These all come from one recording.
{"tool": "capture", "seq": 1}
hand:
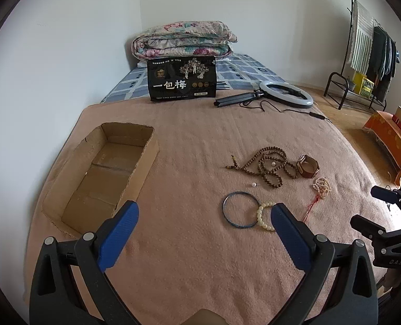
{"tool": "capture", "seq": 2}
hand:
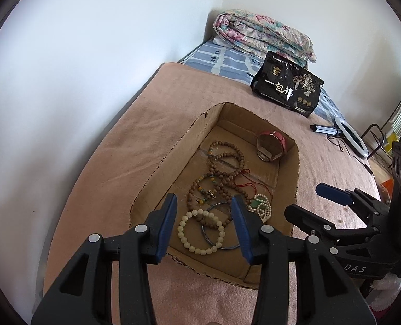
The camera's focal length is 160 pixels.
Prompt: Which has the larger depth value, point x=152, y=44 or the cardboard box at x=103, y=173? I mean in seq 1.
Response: Point x=152, y=44.

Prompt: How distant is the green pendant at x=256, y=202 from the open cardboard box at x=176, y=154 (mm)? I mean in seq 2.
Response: Around 142 mm.

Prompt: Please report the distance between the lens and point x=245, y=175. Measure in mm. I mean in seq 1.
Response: Maybe 310 mm.

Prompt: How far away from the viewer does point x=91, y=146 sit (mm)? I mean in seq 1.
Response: Around 326 mm.

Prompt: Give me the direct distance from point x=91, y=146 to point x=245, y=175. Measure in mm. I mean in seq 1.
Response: I'd say 358 mm.

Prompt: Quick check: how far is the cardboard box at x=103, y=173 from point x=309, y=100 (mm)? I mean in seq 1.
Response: My estimate is 747 mm.

